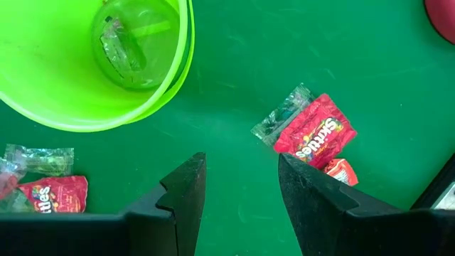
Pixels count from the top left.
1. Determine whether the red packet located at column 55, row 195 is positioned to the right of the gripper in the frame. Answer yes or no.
No
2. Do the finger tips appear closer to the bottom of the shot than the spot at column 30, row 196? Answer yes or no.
No.
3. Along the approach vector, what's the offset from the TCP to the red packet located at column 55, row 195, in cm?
Close to 13.5 centimeters.
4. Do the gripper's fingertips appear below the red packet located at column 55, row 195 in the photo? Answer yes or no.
No.
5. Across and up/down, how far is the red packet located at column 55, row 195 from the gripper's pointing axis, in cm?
Move 21.8 centimeters to the left and 12.0 centimeters down.
